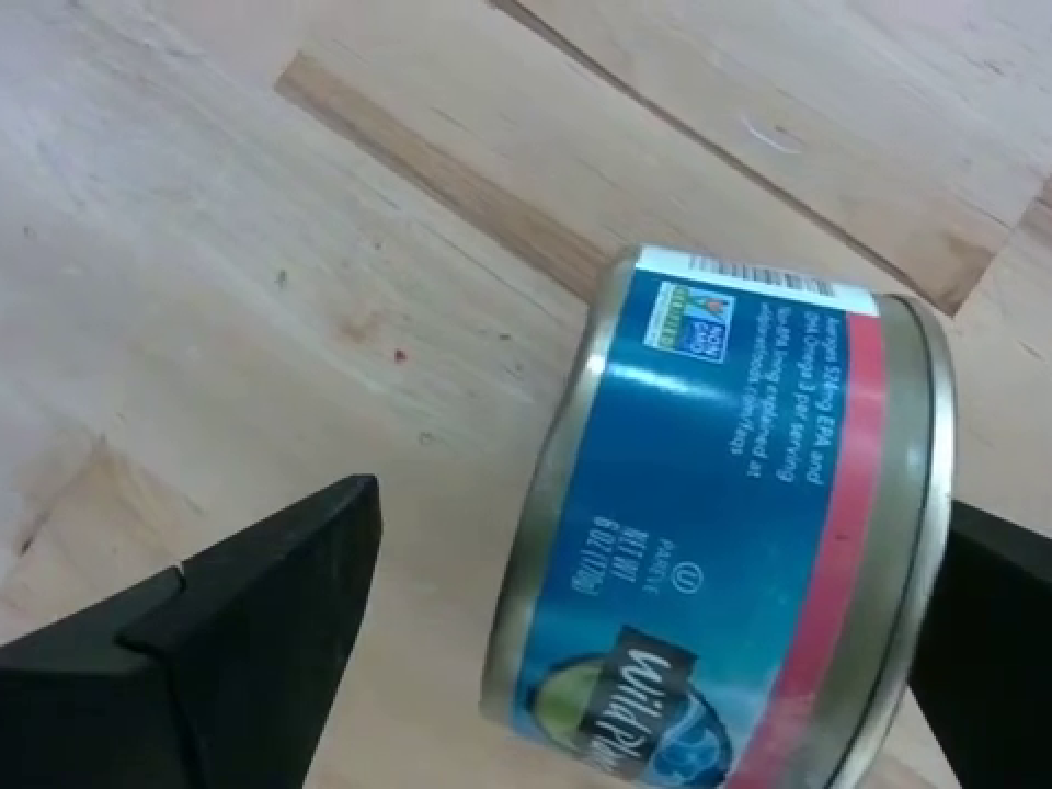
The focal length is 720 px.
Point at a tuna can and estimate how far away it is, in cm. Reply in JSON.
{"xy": [744, 527], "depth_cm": 7.9}
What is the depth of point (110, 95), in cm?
16.2
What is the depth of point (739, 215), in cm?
15.9
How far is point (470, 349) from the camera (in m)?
0.16
